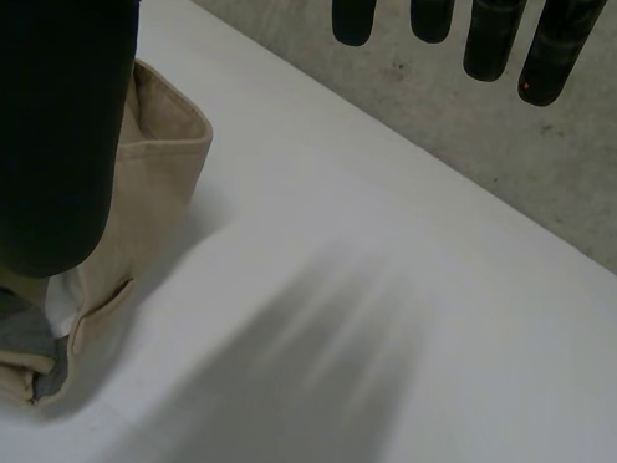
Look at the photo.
Question: Farther one, the surface at (412, 344) or the surface at (218, 335)?
Answer: the surface at (412, 344)

Question: What depth would a depth sensor at the camera report for the surface at (222, 153)?
Answer: ~16.4 inches

Question: Which is closer to where the photo was taken from, the surface at (195, 214) or the surface at (70, 376)?
Answer: the surface at (70, 376)

Question: Now find how far the surface at (526, 428) is from the surface at (218, 335).
Answer: ~7.9 inches

Question: How much distance separates the camera from the surface at (526, 428)?
Answer: ~11.9 inches

Question: i need the depth for the surface at (266, 311)
Answer: ~11.1 inches

